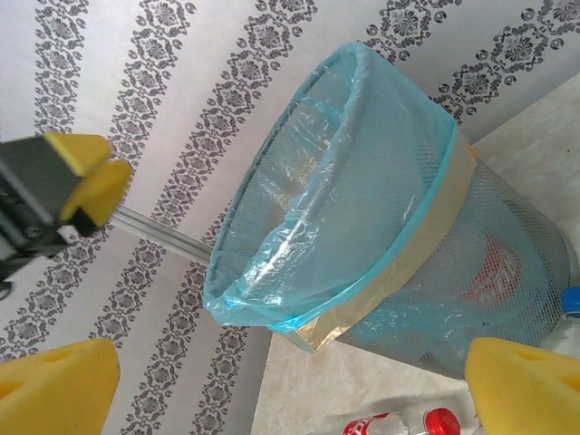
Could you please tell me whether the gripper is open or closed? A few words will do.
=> It is open.
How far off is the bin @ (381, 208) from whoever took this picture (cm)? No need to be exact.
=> approx. 21 cm
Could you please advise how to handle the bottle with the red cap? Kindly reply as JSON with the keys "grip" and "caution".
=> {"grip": "Hold it gently around the body", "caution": "Avoid squeezing hard, as the sides may crumple"}
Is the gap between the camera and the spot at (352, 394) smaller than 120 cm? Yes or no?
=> yes
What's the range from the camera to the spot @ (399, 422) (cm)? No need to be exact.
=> approx. 38 cm
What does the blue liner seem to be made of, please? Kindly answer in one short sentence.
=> It seems to be made of thin, translucent plastic.
